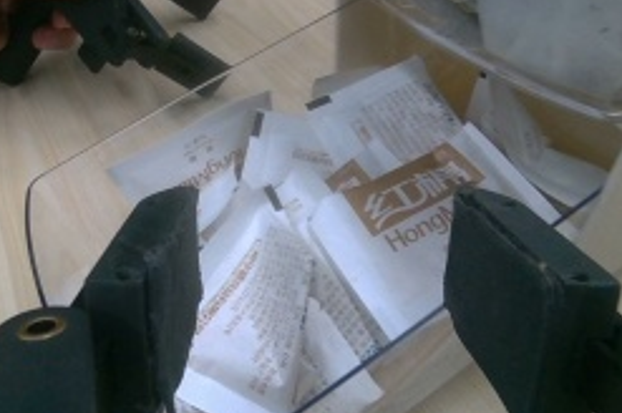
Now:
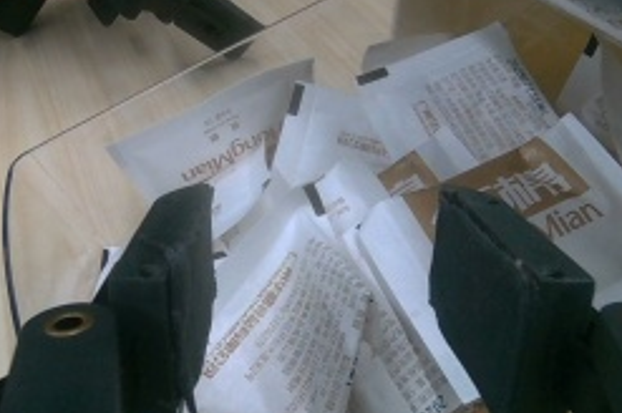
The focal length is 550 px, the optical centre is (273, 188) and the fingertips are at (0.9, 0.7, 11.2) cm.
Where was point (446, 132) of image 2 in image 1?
[377, 143]
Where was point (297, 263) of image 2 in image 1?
[261, 246]
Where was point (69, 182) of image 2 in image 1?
[69, 206]
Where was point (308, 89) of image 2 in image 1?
[267, 115]
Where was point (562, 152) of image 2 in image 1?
[465, 152]
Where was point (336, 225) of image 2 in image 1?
[292, 218]
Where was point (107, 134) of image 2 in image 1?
[99, 164]
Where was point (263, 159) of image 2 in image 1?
[233, 175]
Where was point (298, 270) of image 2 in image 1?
[262, 251]
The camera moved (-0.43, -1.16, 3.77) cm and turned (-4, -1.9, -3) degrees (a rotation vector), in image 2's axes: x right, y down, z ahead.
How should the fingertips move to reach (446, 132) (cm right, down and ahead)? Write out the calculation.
Match in image 1: (377, 143)
Lens distortion: small
With the camera's turn undone = (377, 143) rotated by (4, 1.9, 3) degrees = (400, 110)
Shift in x = 400 − 446 = -46 px
Pixels from centre = 400 − 273 = 127 px
Depth = (focal length × move right − pixels from centre × move ahead) / shift = (550 × (-0.43) − 127 × 3.77) / (-46) = (-236.5 − 478.79) / (-46) = -715.29 / (-46) = 15.5 cm
Right of the camera = (x − centre x) × depth / focal length = (446 − 273) × 15.5 / 550 = 4.9 cm
Down from the camera = (y − centre y) × depth / focal length = (132 − 188) × 15.5 / 550 = -1.6 cm
From the fingertips = (right, down, depth) − fingertips = (4.9, -1.6, 15.5) − (0.9, 0.7, 11.2) = (4.0, -2.3, 4.3) cm
Between the fingers? no
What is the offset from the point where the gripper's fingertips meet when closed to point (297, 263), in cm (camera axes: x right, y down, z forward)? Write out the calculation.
Match in image 1: (261, 246)
Lens distortion: small
With the camera's turn undone = (261, 246) rotated by (4, 1.9, 3) degrees = (277, 207)
Shift in y = 207 − 263 = -56 px
Pixels from centre = 207 − 188 = 19 px
Depth = (focal length × move down − pixels from centre × move ahead) / shift = (550 × (-1.16) − 19 × 3.77) / (-56) = (-638 − 71.63) / (-56) = -709.63 / (-56) = 12.7 cm
Right of the camera = (x − centre x) × depth / focal length = (297 − 273) × 12.7 / 550 = 0.6 cm
Down from the camera = (y − centre y) × depth / focal length = (263 − 188) × 12.7 / 550 = 1.7 cm
From the fingertips = (right, down, depth) − fingertips = (0.6, 1.7, 12.7) − (0.9, 0.7, 11.2) = (-0.3, 1.0, 1.5) cm
Between the fingers? maybe
